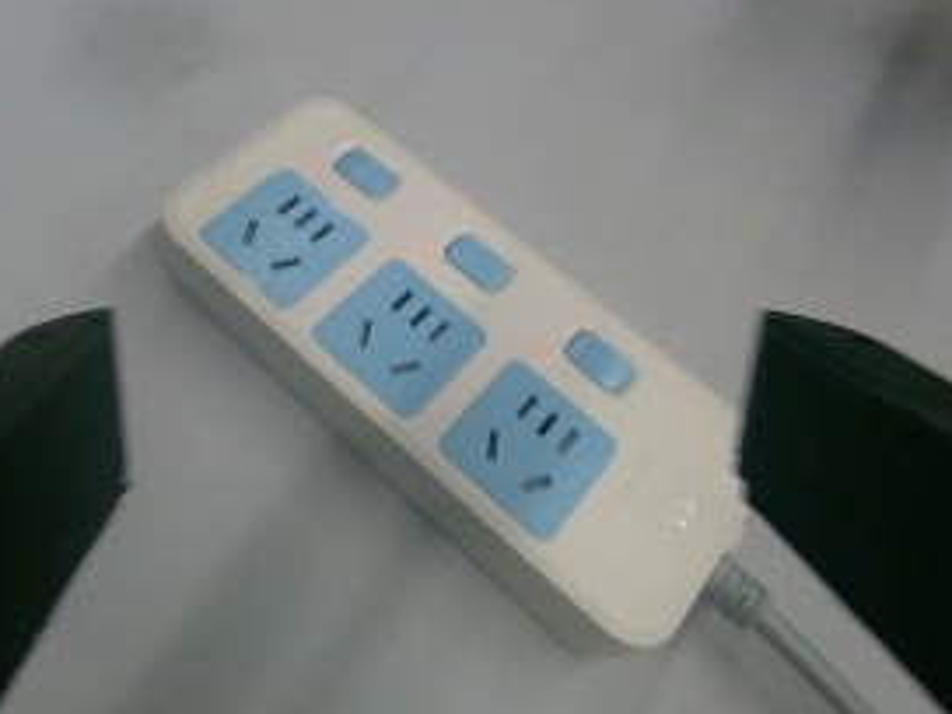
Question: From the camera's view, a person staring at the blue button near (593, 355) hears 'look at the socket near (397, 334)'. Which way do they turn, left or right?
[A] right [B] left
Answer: [B]

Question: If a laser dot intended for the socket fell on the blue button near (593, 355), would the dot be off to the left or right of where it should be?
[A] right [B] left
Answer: [A]

